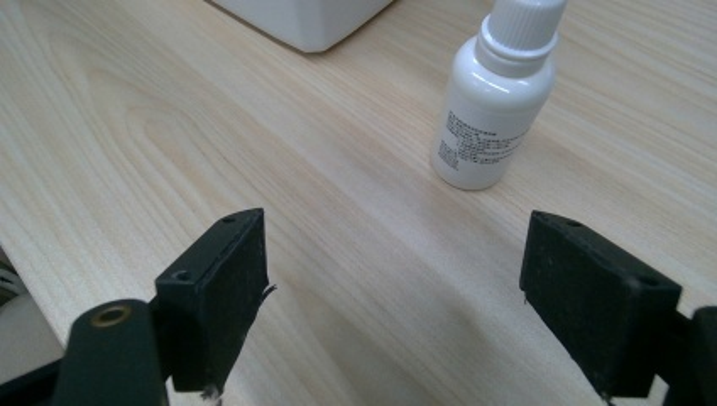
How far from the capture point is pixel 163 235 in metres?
0.14

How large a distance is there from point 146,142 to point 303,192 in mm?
76

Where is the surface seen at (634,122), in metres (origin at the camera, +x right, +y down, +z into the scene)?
(0.125, -0.036, 0.164)

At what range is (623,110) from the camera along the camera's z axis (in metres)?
0.17

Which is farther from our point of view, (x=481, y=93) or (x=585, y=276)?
(x=481, y=93)

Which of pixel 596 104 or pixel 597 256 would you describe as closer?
pixel 597 256

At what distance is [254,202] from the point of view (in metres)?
0.15

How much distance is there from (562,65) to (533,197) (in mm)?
81

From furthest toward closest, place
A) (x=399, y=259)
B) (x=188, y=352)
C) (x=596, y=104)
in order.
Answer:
1. (x=596, y=104)
2. (x=399, y=259)
3. (x=188, y=352)

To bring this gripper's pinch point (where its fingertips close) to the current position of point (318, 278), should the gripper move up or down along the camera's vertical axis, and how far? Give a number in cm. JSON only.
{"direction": "down", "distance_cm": 2.1}

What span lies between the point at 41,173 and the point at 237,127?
0.08 meters

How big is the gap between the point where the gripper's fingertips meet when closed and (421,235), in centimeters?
3.1

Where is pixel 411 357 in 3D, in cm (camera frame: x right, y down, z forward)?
(1.7, 5.0, 11.9)

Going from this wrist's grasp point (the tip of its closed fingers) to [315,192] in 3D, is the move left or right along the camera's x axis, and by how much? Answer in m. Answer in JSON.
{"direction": "left", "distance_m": 0.026}

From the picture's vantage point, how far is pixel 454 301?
12.7 centimetres

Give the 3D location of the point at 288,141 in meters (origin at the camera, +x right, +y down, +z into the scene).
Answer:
(-0.030, -0.027, 0.161)

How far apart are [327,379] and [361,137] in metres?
0.10

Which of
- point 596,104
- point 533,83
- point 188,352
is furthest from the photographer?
point 596,104

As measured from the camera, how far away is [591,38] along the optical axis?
191mm

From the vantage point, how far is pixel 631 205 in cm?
14.4

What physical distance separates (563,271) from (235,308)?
0.231ft

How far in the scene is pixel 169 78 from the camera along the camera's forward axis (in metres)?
0.18

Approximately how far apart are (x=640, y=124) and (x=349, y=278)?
14.7 centimetres

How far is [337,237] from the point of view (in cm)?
13.9

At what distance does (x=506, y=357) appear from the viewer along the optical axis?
118 millimetres

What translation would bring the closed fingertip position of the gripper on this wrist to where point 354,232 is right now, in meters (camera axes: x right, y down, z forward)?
(-0.010, 0.005, 0.028)

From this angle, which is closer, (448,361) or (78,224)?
(448,361)
